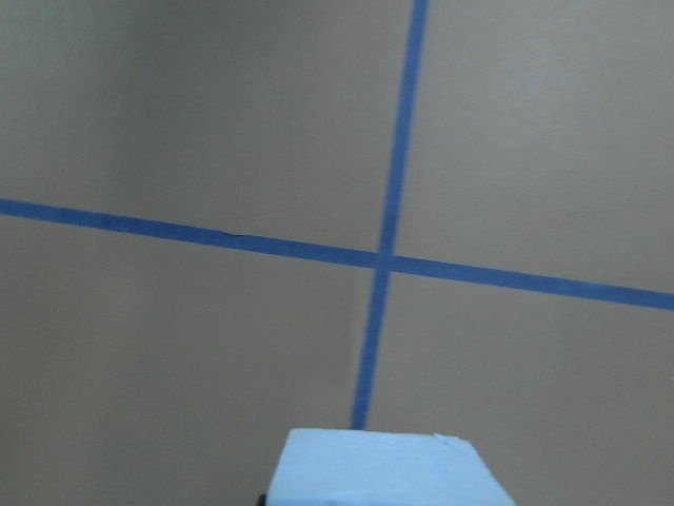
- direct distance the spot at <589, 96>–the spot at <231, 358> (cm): 29.8
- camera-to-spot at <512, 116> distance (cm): 33.0
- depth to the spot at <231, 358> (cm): 31.8
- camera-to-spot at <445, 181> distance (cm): 32.7
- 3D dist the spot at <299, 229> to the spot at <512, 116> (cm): 16.3
